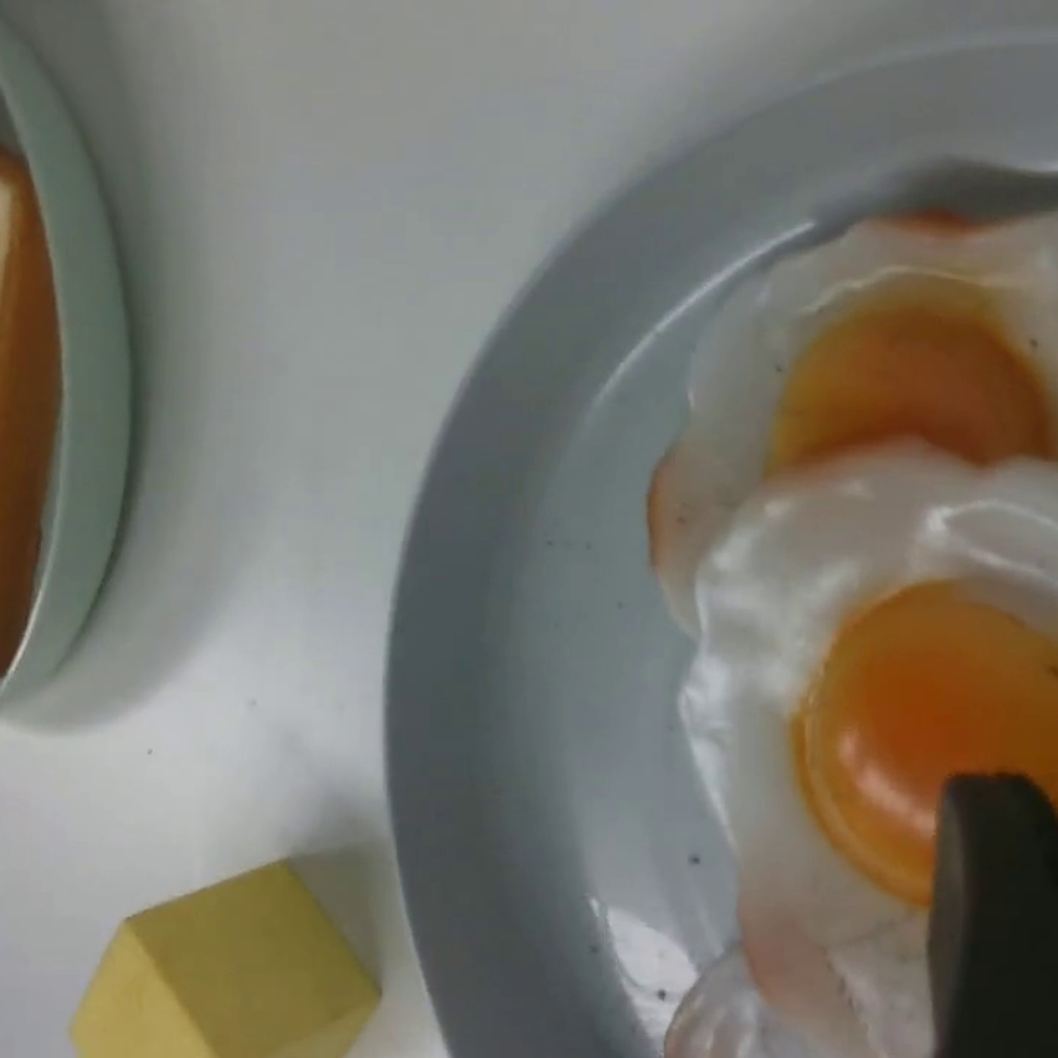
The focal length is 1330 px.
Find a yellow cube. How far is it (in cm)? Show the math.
Pixel: (228, 979)
Edge pixels: (102, 960), (356, 960)
Span in the image = 356 − 102 = 254 px
Physical span ≈ 4.4 cm
Distance from the camera = focal length × physical span ÷ span in the image = 1330 × 4.4 ÷ 254 = 23.0 cm
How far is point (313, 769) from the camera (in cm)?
25.8
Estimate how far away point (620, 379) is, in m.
0.197
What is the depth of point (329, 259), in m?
0.241
